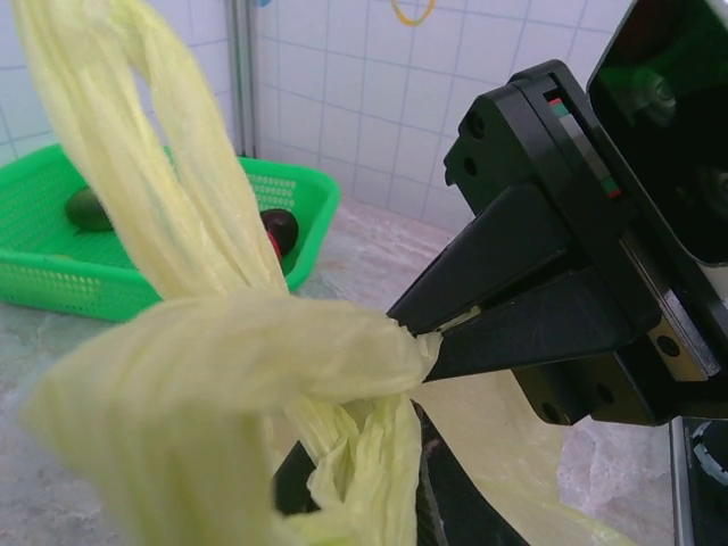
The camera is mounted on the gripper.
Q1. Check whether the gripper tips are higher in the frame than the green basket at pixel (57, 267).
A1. no

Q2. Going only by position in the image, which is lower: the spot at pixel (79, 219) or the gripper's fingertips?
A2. the gripper's fingertips

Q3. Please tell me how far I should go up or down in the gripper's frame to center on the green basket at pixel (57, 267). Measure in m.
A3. down: 0.094m

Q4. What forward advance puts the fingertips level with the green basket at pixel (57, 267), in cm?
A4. 26.5cm

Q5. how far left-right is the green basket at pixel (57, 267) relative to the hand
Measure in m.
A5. left: 0.262m

